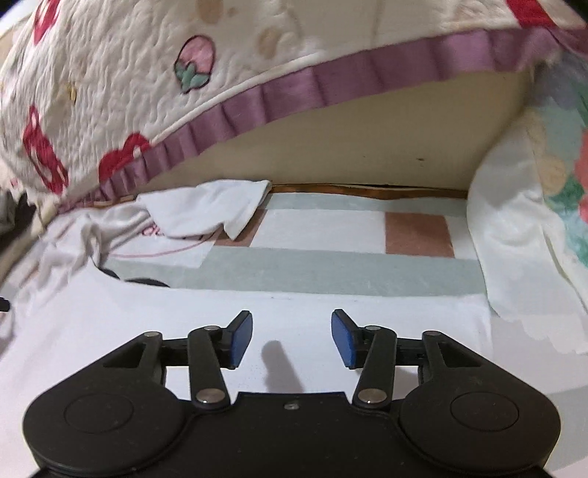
Estimate depth: the spot at pixel <97, 215>.
[1] 21cm
[2] 44cm
2
Of the spot at pixel <361, 297> and the folded-over white sleeve at pixel <206, 209>, which one is farther from the camera?
[1] the spot at pixel <361, 297>
[2] the folded-over white sleeve at pixel <206, 209>
2
In three-dimensional space, how far apart are the purple ruffle at pixel <211, 127> and the white floral cloth at pixel <522, 239>?
[1] 39cm
[2] 24cm
1
Compute the depth of the white floral cloth at pixel <522, 239> in camera coordinates.
[1] 45cm
[2] 10cm
[3] 21cm
3
which is deeper the purple ruffle at pixel <211, 127> or the spot at pixel <105, 316>
[1] the spot at pixel <105, 316>
[2] the purple ruffle at pixel <211, 127>
2
Would the spot at pixel <394, 270> be farther from the viewpoint than the spot at pixel <84, 264>?
[1] Yes
[2] No
2
Estimate depth: the spot at pixel <360, 313>.
[1] 21cm
[2] 64cm
[3] 37cm
[4] 113cm
1
Give me the range from the camera to the spot at pixel <89, 114>.
[1] 61cm
[2] 198cm
[3] 110cm
[4] 34cm
4
